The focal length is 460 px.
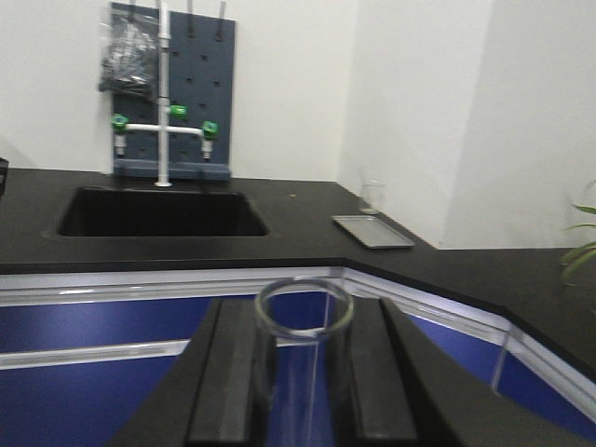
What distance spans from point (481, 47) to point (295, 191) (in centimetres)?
75.7

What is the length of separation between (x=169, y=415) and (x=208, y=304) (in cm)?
100.9

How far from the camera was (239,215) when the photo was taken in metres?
1.493

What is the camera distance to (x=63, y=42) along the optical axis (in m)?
1.412

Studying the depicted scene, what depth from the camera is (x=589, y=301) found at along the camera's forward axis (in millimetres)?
1009

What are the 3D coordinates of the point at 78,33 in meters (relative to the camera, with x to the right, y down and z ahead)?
(-0.668, -0.536, 1.417)

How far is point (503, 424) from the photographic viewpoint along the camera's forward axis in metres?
0.068

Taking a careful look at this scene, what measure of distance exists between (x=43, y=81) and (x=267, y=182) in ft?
2.552

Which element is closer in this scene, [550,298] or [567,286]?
[550,298]

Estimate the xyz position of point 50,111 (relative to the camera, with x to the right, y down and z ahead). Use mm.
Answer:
(-775, -309, 1459)

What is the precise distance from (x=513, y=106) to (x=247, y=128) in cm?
88.0

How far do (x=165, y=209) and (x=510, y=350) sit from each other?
3.373 feet

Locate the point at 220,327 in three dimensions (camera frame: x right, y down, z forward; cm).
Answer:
(-1.7, 2.6, 10.1)

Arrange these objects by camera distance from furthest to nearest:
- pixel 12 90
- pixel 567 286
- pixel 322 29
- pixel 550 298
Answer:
pixel 322 29 → pixel 12 90 → pixel 567 286 → pixel 550 298

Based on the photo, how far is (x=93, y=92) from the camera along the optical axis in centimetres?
148.0

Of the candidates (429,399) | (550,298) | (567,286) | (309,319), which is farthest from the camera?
(567,286)

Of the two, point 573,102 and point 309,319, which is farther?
point 573,102

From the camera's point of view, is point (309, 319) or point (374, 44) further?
point (374, 44)

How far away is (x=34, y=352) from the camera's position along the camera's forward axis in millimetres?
958

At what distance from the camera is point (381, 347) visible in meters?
0.096

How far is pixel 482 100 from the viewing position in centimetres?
110.4

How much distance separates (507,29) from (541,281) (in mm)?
590

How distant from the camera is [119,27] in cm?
141.5
